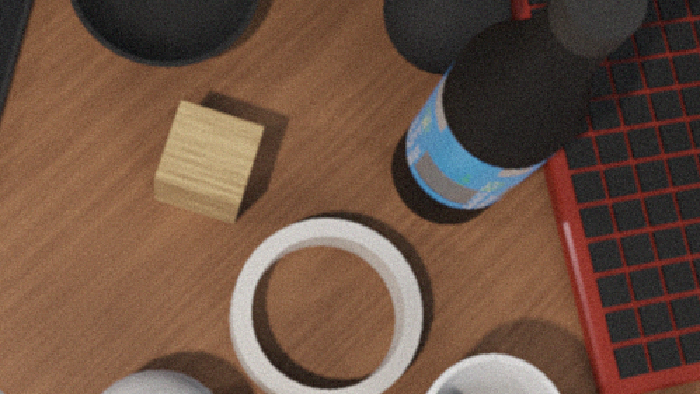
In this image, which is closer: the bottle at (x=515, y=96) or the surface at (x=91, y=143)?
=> Should be the bottle at (x=515, y=96).
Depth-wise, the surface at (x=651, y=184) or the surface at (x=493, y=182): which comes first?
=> Going with the surface at (x=493, y=182).
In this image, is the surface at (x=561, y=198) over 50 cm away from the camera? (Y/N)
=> Y
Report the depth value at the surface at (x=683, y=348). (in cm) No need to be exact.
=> 59 cm.
